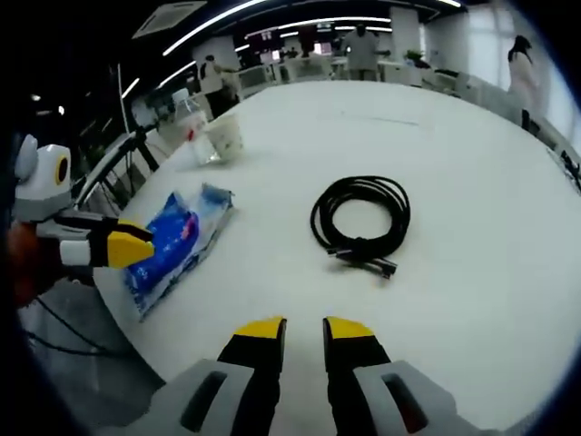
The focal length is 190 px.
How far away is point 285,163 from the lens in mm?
303

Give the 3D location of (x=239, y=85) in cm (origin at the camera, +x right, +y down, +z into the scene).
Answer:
(-85.6, -202.1, 211.6)

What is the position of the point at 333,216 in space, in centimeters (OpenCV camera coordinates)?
(3.9, -1.1, 21.6)

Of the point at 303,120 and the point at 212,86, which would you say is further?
the point at 212,86

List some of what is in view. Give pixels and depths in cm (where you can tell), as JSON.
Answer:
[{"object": "cable", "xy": [361, 218]}, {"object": "packet", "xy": [177, 240], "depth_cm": 21.4}]

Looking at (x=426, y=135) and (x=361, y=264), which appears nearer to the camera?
(x=361, y=264)

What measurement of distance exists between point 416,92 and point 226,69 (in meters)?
3.173

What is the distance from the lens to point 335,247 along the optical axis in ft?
0.599

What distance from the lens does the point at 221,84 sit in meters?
2.417

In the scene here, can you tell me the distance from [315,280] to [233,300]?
3.28 inches

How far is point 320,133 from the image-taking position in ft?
1.159

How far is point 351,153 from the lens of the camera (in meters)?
0.291

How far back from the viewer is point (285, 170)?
0.291m

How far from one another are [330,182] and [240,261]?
15.5 centimetres

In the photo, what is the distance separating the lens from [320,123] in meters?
0.390

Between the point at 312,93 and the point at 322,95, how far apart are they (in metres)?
0.080

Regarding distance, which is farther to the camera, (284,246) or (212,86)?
(212,86)

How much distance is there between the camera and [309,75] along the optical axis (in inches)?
76.37
